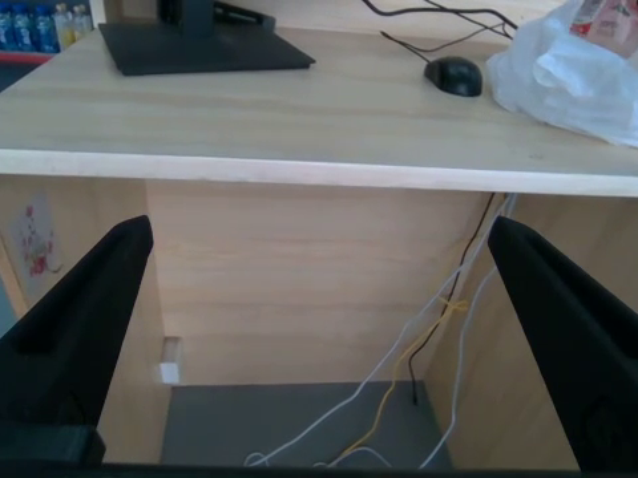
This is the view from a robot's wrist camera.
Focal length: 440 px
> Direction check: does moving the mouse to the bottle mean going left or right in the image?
Left
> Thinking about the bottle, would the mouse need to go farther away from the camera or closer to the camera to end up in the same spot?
Farther
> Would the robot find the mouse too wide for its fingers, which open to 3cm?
Yes
